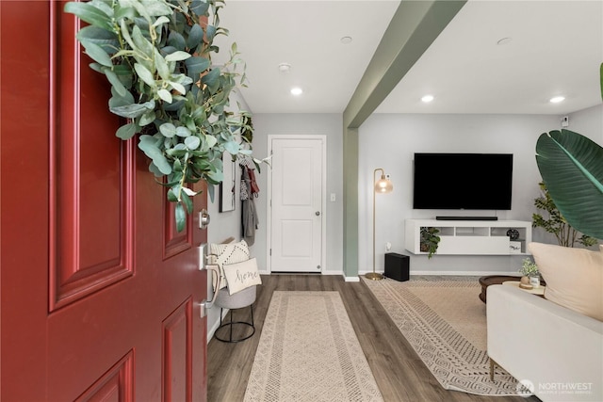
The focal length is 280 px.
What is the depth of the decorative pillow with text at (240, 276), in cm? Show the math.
Edge pixels: (226, 280), (259, 271)
Physical size: about 26.1 cm
Size in the image = sqrt((259 - 226)^2 + (280 - 271)^2) = 34 px
Depth = focal length * physical size / size in the image = 280 * 26.1 / 34 = 214.9 cm
